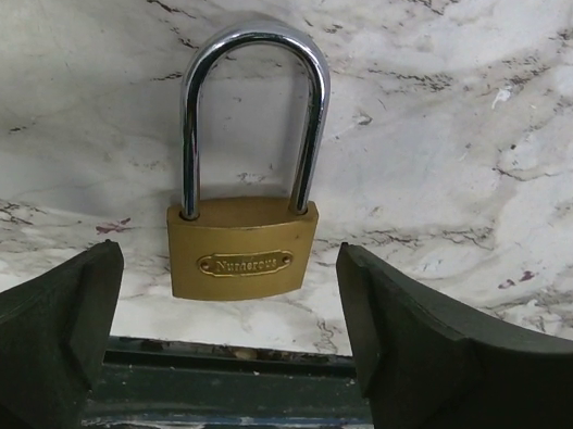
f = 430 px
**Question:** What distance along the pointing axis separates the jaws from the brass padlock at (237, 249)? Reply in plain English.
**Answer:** About 0.3 inches, forward only.

